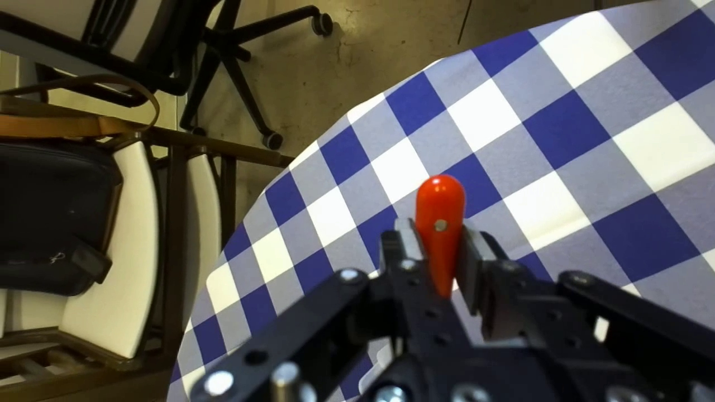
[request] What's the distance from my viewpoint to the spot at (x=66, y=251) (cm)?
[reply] 90.2 cm
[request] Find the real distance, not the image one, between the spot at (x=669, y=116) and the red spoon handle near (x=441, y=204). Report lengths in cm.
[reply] 20.5 cm
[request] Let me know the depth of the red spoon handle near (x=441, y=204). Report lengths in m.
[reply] 0.153 m
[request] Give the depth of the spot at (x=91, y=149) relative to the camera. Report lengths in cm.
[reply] 86.9 cm
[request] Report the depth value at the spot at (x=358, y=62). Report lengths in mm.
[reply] 1373 mm
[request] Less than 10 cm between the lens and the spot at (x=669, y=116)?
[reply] no
